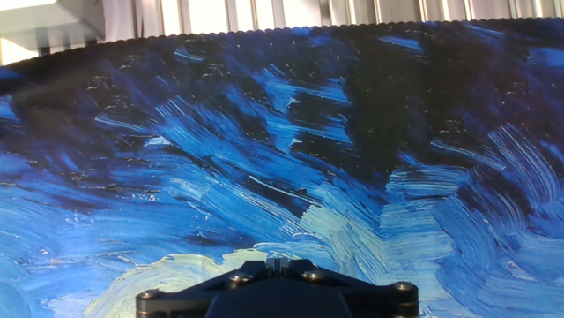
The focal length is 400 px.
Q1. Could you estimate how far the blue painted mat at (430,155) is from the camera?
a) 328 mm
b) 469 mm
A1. a

